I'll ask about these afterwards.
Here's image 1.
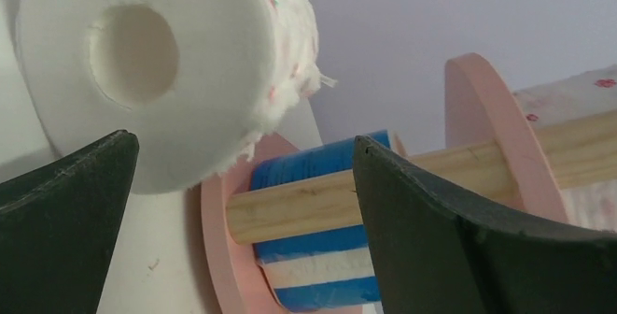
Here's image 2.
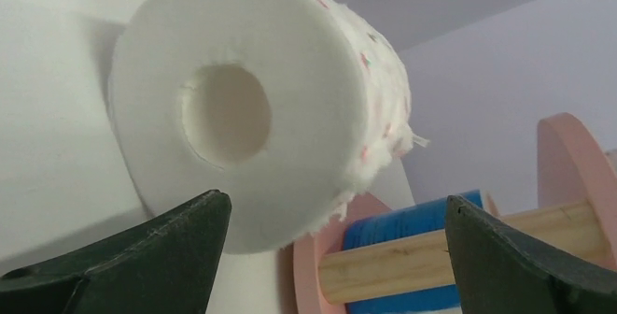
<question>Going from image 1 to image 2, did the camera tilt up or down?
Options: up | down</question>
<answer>up</answer>
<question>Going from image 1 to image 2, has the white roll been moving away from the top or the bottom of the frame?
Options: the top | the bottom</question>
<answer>the top</answer>
